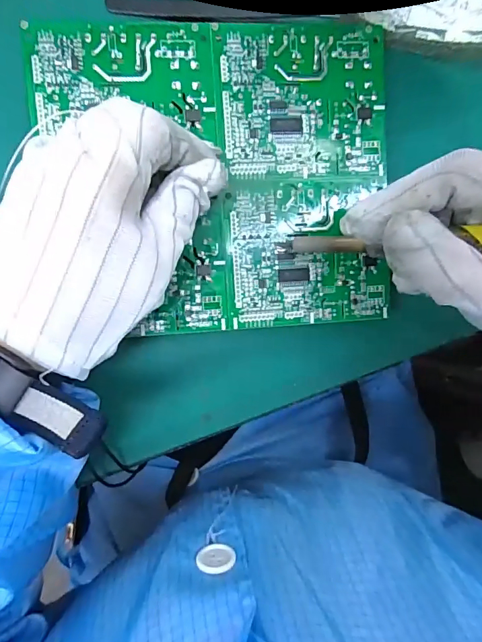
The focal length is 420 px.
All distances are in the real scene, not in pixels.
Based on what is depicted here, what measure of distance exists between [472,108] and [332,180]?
0.397 feet

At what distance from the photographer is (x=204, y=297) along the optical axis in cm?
24.0

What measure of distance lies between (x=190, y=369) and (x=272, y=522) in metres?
0.102

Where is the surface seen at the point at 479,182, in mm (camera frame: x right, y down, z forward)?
(95, -56, 169)

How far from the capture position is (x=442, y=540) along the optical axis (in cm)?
25.6

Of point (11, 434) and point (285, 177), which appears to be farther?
point (285, 177)

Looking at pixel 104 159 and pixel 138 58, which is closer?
pixel 104 159

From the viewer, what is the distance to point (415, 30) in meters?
0.250

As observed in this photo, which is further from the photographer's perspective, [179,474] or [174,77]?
[179,474]

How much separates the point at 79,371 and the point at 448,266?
0.520 ft

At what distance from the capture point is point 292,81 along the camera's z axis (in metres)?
0.237

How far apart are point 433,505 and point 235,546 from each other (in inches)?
5.88

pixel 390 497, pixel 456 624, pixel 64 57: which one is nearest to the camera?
pixel 456 624

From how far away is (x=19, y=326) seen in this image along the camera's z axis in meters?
0.165

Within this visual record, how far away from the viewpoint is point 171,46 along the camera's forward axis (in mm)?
227

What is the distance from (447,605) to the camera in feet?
0.629

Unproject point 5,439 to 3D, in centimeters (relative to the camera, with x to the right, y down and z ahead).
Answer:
(-8.9, 4.5, 16.0)

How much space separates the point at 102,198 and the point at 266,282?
111 millimetres

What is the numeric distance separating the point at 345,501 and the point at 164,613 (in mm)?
124

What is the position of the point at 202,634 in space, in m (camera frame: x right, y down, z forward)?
(-0.016, 0.131, 0.176)

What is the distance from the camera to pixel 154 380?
263mm

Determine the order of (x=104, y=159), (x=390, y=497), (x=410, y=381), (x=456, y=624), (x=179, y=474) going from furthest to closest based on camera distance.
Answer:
(x=410, y=381)
(x=179, y=474)
(x=390, y=497)
(x=456, y=624)
(x=104, y=159)

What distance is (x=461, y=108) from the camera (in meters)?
0.279
